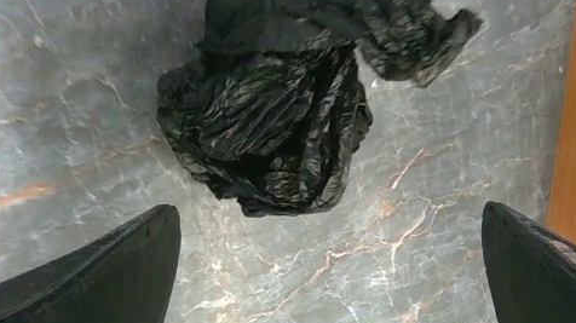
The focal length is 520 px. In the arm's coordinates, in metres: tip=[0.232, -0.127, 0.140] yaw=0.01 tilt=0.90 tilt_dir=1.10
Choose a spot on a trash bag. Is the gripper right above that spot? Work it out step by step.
Trash bag: at (264, 116)
Spot straight below the gripper: (236, 176)
Offset right in the image ≈ 0.007 m
Offset up in the image ≈ 0.025 m
Image right, in the arm's axes = (cos(yaw), sin(yaw)) = (cos(0.01), sin(0.01)) = (1.000, 0.010)
Image up, in the arm's axes = (-sin(yaw), cos(yaw)) = (-0.010, 1.000)
Move = offset right · image right + offset up · image up = 0.007 · (1.000, 0.010) + 0.025 · (-0.010, 1.000) = (0.007, 0.025) m
Goal = tip + move = (0.232, -0.127) + (0.007, 0.025) = (0.239, -0.102) m
Distance to move = √(0.007² + 0.025²) = 0.026 m
Lined up (within 0.02 m)? 0.026 ≥ 0.02, so no
